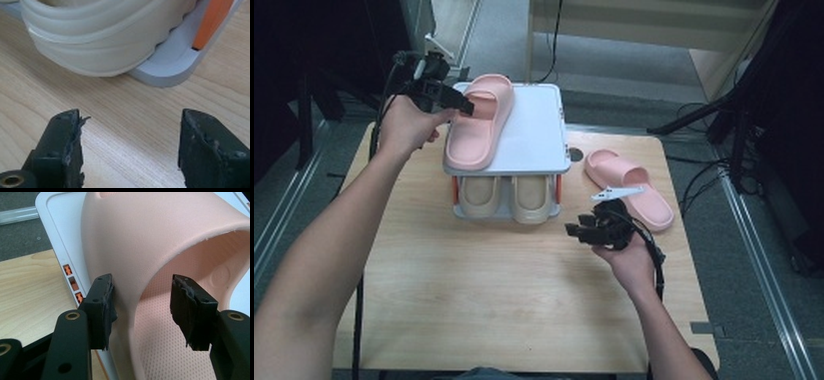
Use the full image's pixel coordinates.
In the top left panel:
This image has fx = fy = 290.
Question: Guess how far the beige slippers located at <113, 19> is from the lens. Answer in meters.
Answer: 0.152

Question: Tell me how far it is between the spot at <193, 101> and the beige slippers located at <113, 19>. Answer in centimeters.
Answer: 7.5

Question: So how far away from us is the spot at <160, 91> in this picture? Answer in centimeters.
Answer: 19.3

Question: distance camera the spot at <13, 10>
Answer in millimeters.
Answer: 239

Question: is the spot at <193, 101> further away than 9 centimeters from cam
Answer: Yep.

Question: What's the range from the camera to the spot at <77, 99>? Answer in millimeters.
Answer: 198

